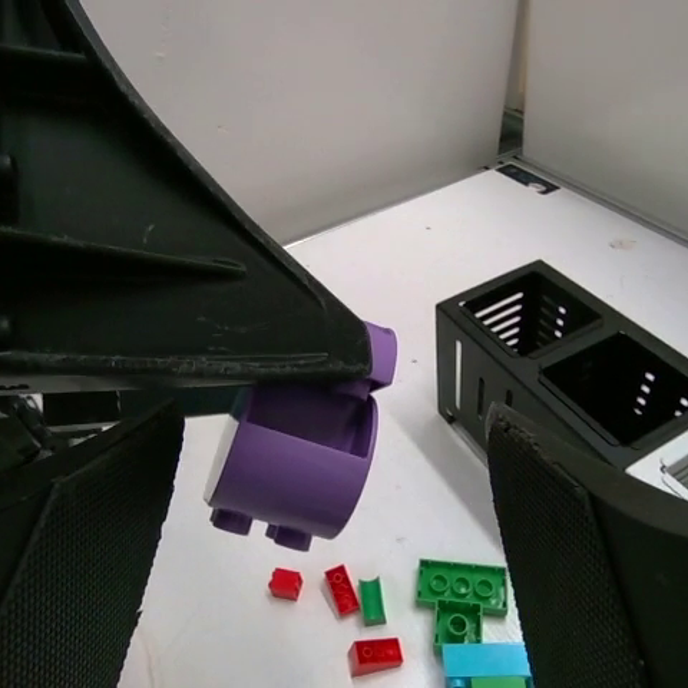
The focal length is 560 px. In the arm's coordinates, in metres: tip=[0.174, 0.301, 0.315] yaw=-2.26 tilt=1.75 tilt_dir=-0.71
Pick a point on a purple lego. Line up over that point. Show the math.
Purple lego: at (290, 472)
Where the gripper would land: (332, 414)
Error right in the image ≈ -0.007 m
Error up in the image ≈ -0.025 m
Image right, in the arm's axes = (cos(yaw), sin(yaw)) = (cos(-2.26), sin(-2.26)) = (-0.636, -0.772)
Image up, in the arm's axes = (-sin(yaw), cos(yaw)) = (0.772, -0.636)
Move = error right · image right + error up · image up = -0.007 · (-0.636, -0.772) + (-0.025) · (0.772, -0.636) = (-0.015, 0.021) m
New position = tip + move = (0.174, 0.301) + (-0.015, 0.021) = (0.159, 0.322) m
Length of the move = √((-0.015)² + 0.021²) = 0.026 m
Lined up to begin with (within 0.02 m)? 0.026 ≥ 0.02, so no
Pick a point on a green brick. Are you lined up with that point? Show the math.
Green brick: at (370, 588)
Where the gripper would land: (332, 414)
Error right in the image ≈ -0.017 m, after correcting for the viewing angle (in raw pixels, the point is right of the landing spot)
Error up in the image ≈ 0.096 m, after correcting for the viewing angle (in raw pixels, the point is below the landing spot)
Image right, in the arm's axes = (cos(yaw), sin(yaw)) = (cos(-2.26), sin(-2.26)) = (-0.636, -0.772)
Image up, in the arm's axes = (-sin(yaw), cos(yaw)) = (0.772, -0.636)
Move = error right · image right + error up · image up = -0.017 · (-0.636, -0.772) + 0.096 · (0.772, -0.636) = (0.085, -0.048) m
New position = tip + move = (0.174, 0.301) + (0.085, -0.048) = (0.259, 0.253) m
Length of the move = √(0.085² + (-0.048)²) = 0.098 m
Lined up (within 0.02 m)? 0.098 ≥ 0.02, so no
